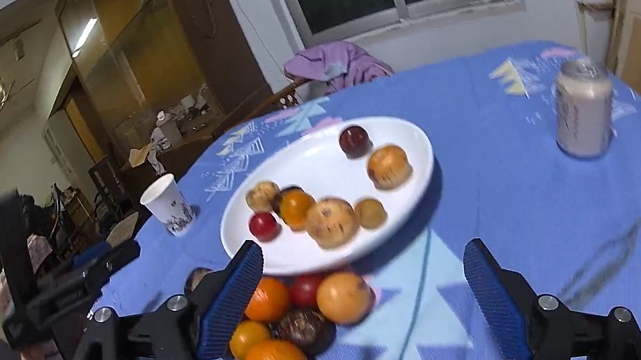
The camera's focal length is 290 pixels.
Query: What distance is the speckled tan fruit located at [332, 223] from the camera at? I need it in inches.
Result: Its depth is about 9.9 in.
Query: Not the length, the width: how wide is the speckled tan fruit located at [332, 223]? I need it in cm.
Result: About 4.5 cm.
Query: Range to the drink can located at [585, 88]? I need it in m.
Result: It's about 0.205 m away.
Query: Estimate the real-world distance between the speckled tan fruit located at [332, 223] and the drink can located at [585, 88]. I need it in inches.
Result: My estimate is 10.4 in.
